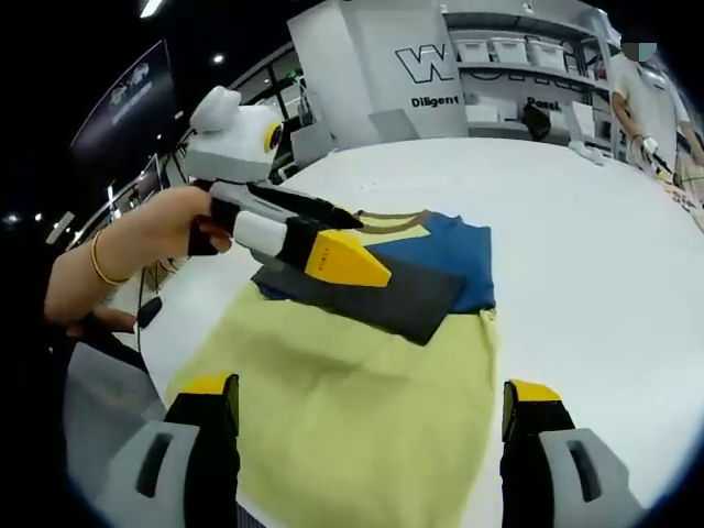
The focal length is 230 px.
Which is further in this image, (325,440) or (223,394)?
(325,440)

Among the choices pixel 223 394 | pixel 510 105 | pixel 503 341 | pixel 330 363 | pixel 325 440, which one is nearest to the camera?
pixel 223 394

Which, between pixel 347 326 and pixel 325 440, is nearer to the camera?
pixel 325 440

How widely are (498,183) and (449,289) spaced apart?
1.108 feet

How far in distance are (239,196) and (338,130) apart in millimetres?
2668

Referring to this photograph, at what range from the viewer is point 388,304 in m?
0.244

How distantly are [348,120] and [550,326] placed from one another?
2684 millimetres

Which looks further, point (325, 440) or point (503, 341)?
point (503, 341)

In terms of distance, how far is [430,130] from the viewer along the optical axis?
214.9 centimetres

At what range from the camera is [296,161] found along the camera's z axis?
2133 mm

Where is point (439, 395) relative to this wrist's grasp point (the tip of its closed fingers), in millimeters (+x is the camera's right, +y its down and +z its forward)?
(48, 40, 31)

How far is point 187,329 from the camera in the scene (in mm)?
310

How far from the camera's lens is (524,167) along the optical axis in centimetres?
45.1

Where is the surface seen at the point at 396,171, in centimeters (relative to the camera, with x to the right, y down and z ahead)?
(8.9, -29.0, 59.5)

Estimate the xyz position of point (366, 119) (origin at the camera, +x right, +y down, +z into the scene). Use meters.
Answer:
(0.023, -1.697, 2.112)

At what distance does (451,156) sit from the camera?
0.609 m

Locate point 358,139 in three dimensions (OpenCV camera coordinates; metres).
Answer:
(-0.074, -1.524, 2.277)

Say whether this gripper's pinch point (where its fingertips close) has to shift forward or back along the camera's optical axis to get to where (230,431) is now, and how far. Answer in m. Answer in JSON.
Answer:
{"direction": "back", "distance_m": 0.063}

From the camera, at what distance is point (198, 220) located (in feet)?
0.460

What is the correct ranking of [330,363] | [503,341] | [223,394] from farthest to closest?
[330,363]
[503,341]
[223,394]

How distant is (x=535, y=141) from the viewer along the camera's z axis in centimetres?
128.1

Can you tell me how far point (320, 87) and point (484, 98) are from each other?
1.727 m

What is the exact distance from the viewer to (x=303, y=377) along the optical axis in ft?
0.662

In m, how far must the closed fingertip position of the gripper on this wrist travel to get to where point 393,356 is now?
0.073

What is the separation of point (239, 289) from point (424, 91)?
2.663 meters

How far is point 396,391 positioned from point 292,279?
0.703 ft

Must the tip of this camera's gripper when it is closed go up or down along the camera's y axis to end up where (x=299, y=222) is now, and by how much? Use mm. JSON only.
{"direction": "up", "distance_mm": 83}
